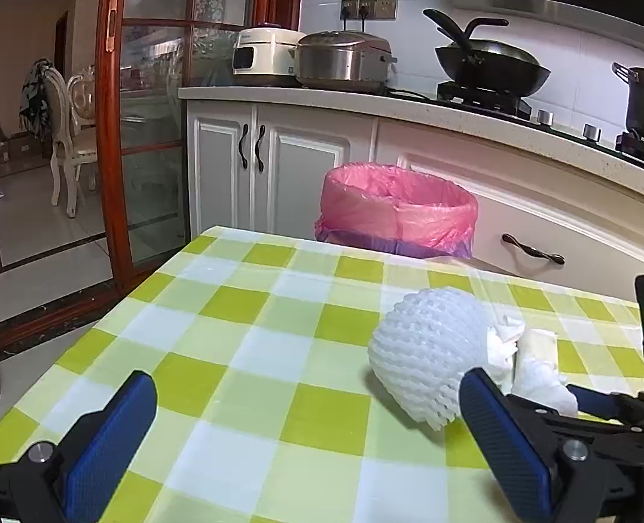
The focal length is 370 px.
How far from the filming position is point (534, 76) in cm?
68.4

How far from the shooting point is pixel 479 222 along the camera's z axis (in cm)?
65.0

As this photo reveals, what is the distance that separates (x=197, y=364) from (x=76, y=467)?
221 millimetres

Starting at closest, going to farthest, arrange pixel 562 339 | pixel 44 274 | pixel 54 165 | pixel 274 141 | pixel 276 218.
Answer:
1. pixel 562 339
2. pixel 274 141
3. pixel 276 218
4. pixel 44 274
5. pixel 54 165

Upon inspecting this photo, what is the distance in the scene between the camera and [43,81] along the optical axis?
1.630m

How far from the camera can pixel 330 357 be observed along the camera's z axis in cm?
29.9

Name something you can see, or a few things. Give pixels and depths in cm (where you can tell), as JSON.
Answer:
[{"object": "checked table", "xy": [250, 415], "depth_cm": 23.5}, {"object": "foam net", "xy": [423, 349]}]

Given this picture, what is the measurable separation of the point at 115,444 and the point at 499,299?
1.392 ft

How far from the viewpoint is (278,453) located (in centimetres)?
20.9

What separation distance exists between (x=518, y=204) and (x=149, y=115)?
1.265 metres

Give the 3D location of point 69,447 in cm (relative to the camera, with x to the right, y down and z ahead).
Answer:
(-6.0, 4.4, 6.5)

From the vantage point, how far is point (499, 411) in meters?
0.086

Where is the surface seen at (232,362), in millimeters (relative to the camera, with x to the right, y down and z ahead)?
(-71, 80, 280)

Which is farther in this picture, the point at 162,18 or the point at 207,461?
the point at 162,18

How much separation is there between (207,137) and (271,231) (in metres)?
0.389

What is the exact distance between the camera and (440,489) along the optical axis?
18.9 centimetres

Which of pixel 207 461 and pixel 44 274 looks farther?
pixel 44 274

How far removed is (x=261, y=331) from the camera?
1.052 feet
